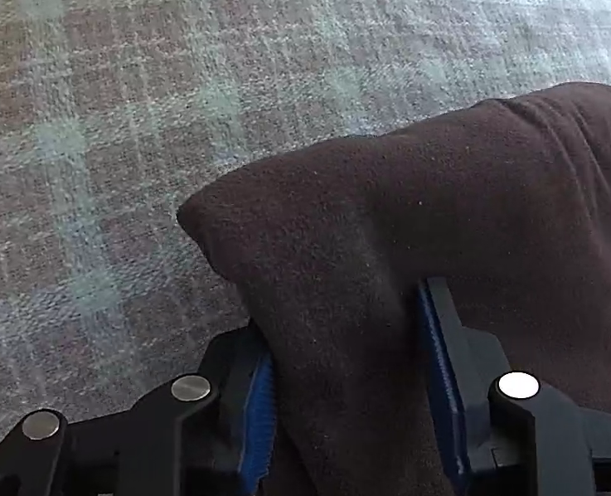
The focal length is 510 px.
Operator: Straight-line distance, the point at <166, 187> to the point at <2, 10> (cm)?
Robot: 7cm
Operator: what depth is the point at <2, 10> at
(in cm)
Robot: 12cm
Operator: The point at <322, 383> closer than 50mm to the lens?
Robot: no
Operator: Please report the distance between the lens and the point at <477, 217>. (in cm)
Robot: 14cm
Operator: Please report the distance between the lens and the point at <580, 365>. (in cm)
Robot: 16cm
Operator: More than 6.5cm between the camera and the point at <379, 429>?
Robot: yes
